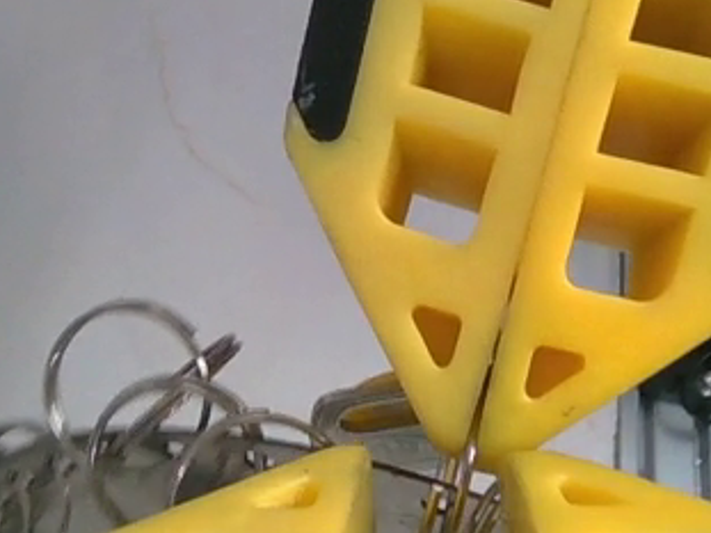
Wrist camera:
Quick one: depth of point (339, 74)? Use a full sentence. -> The camera depth at point (339, 74) is 3.4 in.
Quick one: depth of point (545, 284)? Use a full sentence. -> The camera depth at point (545, 284) is 3.4 in.
Quick one: depth of point (600, 69)? Use a full sentence. -> The camera depth at point (600, 69) is 3.1 in.
Quick one: depth of point (588, 396)? Use a full sentence. -> The camera depth at point (588, 396) is 3.5 in.
